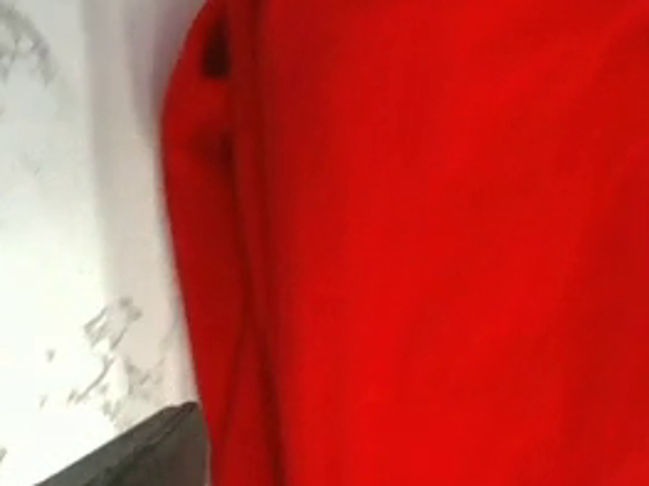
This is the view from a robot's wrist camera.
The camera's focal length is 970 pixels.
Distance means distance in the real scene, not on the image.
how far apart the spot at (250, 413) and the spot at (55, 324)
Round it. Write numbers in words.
Five centimetres

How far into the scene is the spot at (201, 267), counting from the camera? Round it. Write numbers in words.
Twenty centimetres

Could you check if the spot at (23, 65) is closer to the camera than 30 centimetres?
Yep

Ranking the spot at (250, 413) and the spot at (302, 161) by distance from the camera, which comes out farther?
The spot at (250, 413)

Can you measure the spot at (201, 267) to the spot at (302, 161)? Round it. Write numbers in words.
Three centimetres

